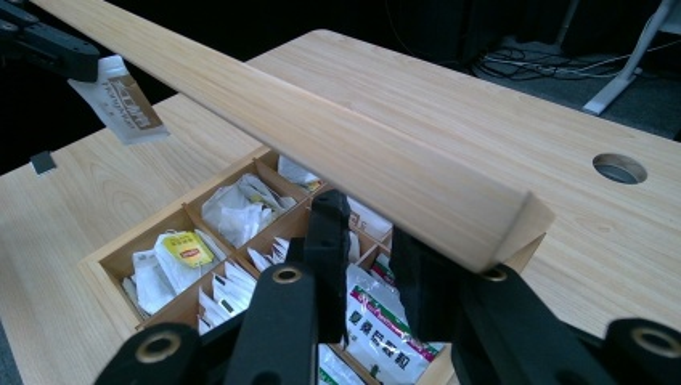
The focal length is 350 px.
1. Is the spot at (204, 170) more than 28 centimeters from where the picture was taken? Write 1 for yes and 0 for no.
1
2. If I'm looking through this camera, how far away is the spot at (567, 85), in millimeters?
Close to 1660 millimeters.
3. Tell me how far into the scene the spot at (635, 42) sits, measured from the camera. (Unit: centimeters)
Maybe 179.6 centimeters.
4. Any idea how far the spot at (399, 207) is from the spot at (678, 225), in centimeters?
It comes to 38.5 centimeters.
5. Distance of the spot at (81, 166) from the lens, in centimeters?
It's about 43.1 centimeters away.
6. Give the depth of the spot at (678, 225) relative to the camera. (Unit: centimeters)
The depth is 31.4 centimeters.
